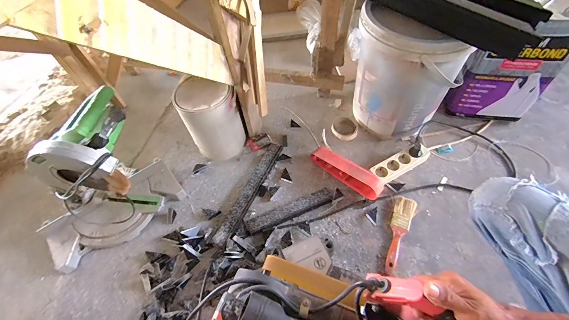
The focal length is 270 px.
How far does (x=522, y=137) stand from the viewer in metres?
0.870

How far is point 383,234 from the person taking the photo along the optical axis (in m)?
0.743

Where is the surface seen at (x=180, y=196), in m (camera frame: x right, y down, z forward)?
(-0.319, 0.111, 0.845)

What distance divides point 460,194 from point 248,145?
0.662 metres

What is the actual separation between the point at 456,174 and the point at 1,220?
1383 mm

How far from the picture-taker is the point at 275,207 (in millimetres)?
811

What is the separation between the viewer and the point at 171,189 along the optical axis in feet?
2.829

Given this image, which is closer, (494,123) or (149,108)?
(494,123)

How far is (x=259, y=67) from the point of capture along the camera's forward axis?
71.6 centimetres

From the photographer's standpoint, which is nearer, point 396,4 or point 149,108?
point 396,4

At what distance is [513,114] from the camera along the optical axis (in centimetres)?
87.7

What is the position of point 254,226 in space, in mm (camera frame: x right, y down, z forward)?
(-84, 186, 766)

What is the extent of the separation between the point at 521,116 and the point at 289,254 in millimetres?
859

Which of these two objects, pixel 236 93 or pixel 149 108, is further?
pixel 149 108

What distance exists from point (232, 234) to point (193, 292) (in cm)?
16.8

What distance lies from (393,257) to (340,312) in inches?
12.58

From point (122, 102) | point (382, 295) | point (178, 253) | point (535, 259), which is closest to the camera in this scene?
point (382, 295)

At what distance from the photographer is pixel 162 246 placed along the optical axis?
2.518ft

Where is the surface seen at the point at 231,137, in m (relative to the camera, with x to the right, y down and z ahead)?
(-0.166, -0.071, 0.862)

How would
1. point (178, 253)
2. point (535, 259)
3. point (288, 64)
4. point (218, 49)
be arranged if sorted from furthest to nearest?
point (288, 64) > point (178, 253) > point (218, 49) > point (535, 259)

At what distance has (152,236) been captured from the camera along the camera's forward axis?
0.790m

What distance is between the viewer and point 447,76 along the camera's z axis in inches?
26.54

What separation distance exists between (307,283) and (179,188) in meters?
0.554
